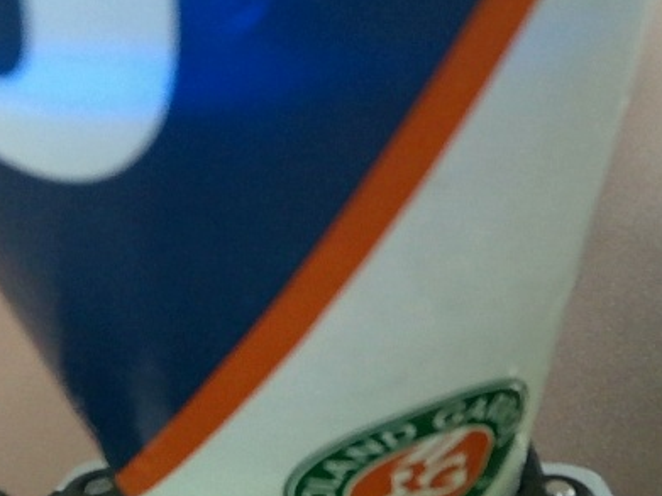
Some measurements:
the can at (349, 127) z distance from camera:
1.9 in
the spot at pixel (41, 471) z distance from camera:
8.1 in
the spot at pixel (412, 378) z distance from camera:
2.5 in
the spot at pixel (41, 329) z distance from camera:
2.6 in
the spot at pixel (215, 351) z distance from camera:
2.3 in
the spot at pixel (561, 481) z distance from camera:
4.6 in
